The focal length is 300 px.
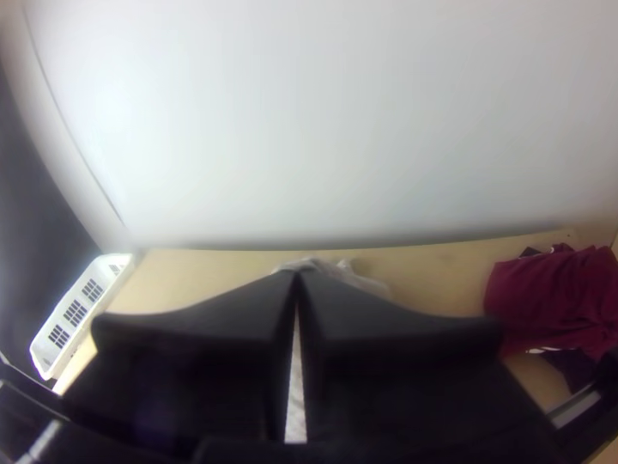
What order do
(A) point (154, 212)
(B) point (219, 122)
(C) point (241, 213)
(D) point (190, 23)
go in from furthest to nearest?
1. (A) point (154, 212)
2. (C) point (241, 213)
3. (B) point (219, 122)
4. (D) point (190, 23)

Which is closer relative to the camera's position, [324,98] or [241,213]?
[324,98]

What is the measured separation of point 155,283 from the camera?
30.34 inches

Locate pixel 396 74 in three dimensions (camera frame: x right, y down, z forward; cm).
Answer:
(16.1, -27.9, 46.0)

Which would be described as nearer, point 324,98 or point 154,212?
point 324,98

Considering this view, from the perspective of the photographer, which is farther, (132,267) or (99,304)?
(132,267)

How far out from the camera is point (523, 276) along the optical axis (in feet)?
1.195

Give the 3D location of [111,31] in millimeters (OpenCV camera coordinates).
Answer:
(-546, -532, 529)

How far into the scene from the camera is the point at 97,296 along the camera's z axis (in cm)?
102.6

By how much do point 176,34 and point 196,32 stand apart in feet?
0.201

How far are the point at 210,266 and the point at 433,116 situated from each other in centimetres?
64.4

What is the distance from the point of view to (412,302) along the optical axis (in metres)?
0.498

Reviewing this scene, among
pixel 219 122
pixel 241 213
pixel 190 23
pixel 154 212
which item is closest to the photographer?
pixel 190 23

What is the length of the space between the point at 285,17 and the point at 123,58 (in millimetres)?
497

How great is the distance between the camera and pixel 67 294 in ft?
2.971

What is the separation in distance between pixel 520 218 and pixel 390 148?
372 mm

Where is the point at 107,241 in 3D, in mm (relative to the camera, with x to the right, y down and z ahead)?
(-1119, 88, 1374)

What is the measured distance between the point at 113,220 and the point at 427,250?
4.291 ft

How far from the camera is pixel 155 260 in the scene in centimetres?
86.2

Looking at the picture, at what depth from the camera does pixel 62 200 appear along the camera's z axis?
1294 mm

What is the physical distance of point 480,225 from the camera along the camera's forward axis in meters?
0.625

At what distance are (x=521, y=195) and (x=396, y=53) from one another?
0.419 metres

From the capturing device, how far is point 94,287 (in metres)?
1.028
